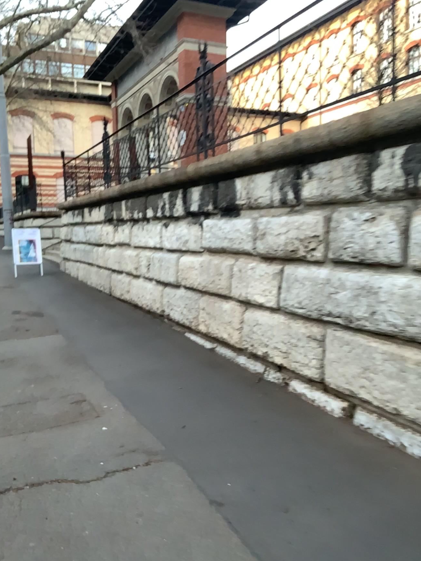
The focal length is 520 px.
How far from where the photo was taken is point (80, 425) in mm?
3503

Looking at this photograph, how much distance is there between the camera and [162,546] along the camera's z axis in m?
2.27

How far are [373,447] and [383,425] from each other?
0.25 m

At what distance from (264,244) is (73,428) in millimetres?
2278

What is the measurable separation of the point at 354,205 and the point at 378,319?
849 mm

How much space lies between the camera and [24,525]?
2.41 m

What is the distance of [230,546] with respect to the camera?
7.46 feet

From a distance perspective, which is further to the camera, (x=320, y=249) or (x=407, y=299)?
(x=320, y=249)

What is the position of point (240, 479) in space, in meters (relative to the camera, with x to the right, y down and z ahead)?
(0.16, 1.08, 2.83)

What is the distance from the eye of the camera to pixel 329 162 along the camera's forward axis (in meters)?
3.95

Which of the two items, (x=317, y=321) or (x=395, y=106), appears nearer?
(x=395, y=106)

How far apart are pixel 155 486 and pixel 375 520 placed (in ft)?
3.61

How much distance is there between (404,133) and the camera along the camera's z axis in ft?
10.7

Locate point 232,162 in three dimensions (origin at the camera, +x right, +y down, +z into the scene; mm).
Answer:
(213, -1126, 4885)

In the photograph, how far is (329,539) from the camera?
2.33 meters

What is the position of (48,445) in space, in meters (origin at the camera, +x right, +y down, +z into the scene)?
(-1.00, 1.02, 3.20)

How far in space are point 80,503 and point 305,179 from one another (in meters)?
2.89

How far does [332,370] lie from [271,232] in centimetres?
138

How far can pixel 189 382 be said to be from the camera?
178 inches

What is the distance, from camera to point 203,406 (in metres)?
3.92
